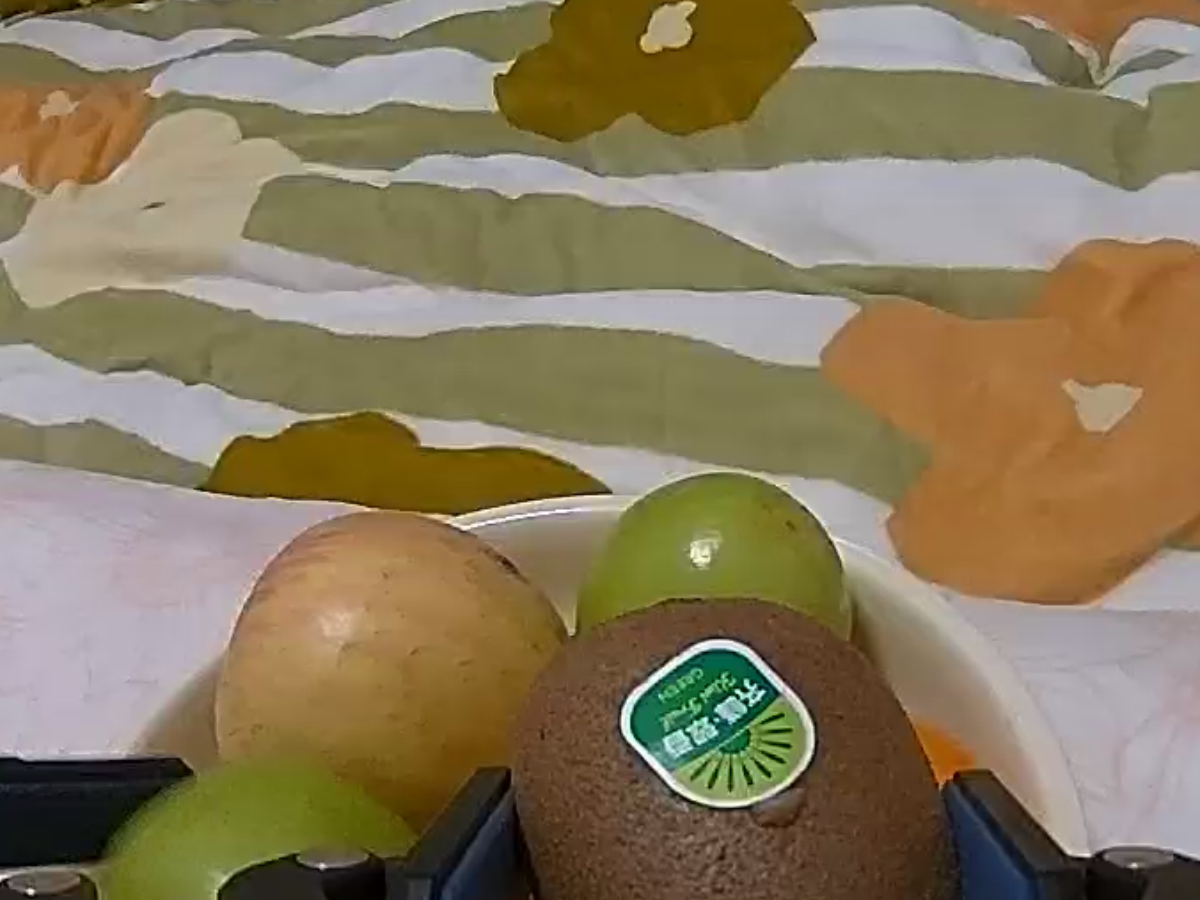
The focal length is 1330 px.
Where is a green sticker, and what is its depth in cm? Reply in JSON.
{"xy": [719, 725], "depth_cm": 12.8}
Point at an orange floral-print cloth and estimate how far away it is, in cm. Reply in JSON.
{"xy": [1152, 405], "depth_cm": 60.3}
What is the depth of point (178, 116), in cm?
101.1
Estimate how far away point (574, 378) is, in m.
0.688
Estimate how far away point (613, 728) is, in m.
0.130
